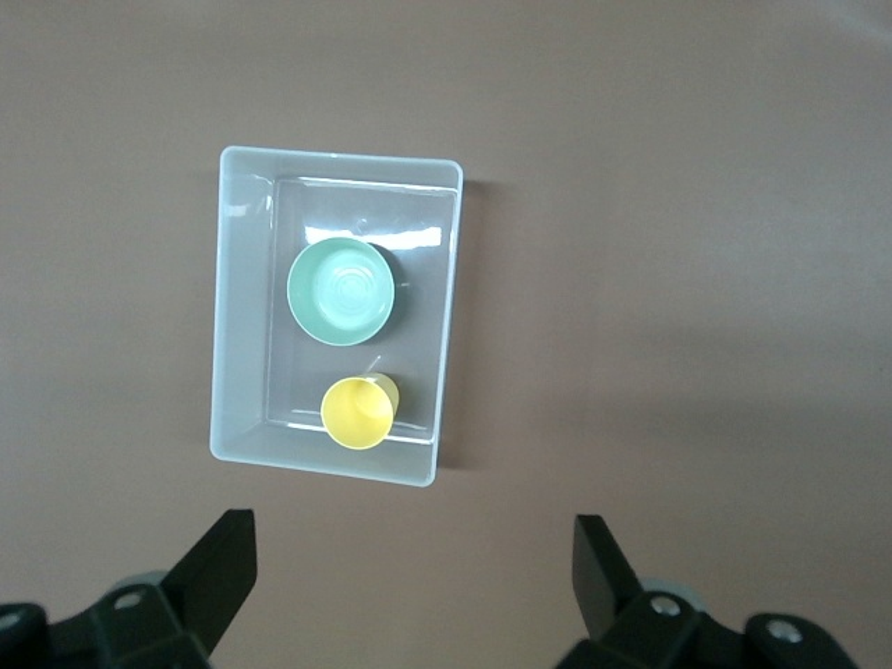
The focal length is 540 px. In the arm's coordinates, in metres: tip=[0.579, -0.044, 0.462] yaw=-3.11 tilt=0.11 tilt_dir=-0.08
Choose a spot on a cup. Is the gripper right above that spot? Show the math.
Cup: at (360, 413)
Spot straight below the gripper: (486, 363)
Gap right in the image: about -0.132 m
Gap up in the image: about -0.045 m
Image right, in the arm's axes = (cos(yaw), sin(yaw)) = (cos(-3.11), sin(-3.11)) = (-1.000, -0.032)
Image up, in the arm's axes = (-sin(yaw), cos(yaw)) = (0.032, -1.000)
Move = gap right * image right + gap up * image up = -0.132 * (-1.000, -0.032) + (-0.045) * (0.032, -1.000) = (0.131, 0.049) m
New position = tip + move = (0.579, -0.044) + (0.131, 0.049) = (0.710, 0.005) m
Length of the move = sqrt(0.131^2 + 0.049^2) = 0.140 m
Lined up (within 0.02 m)? 0.140 >= 0.02, so no
